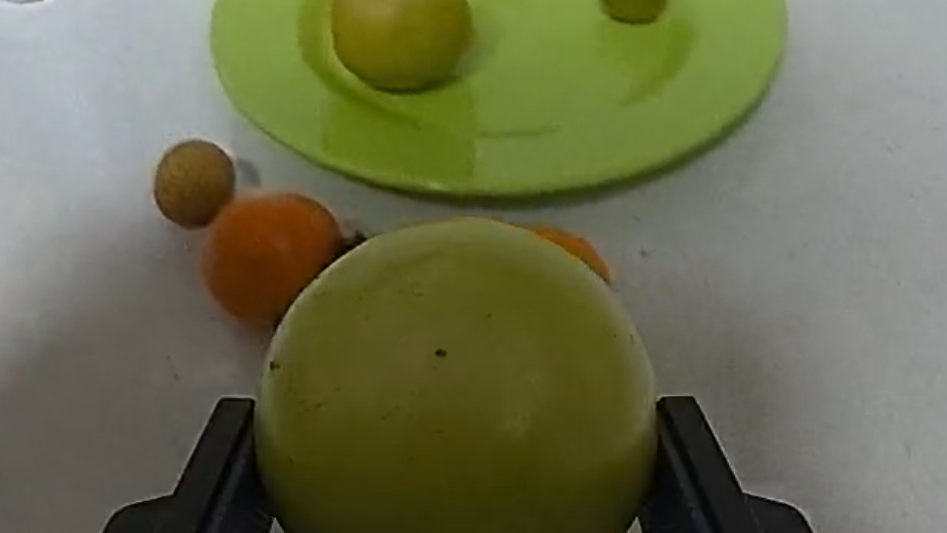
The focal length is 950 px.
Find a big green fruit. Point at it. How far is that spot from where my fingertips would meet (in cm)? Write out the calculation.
Where the fingertips would meet: at (462, 426), depth ≈ 12.9 cm
Big green fruit: at (455, 423), depth ≈ 9.3 cm
Ahead = object depth - fingertip depth = 9.3 - 12.9 = -3.6 cm
Right of the fingertips ≈ -0.1 cm
Down from the fingertips ≈ -1.0 cm
Distance = √(ahead² + right² + down²) = √((-3.6)² + (-0.1)² + (-1.0)²) = 3.7 cm
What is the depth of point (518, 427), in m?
0.09
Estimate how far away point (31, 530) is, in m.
0.23
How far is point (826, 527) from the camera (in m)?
0.22
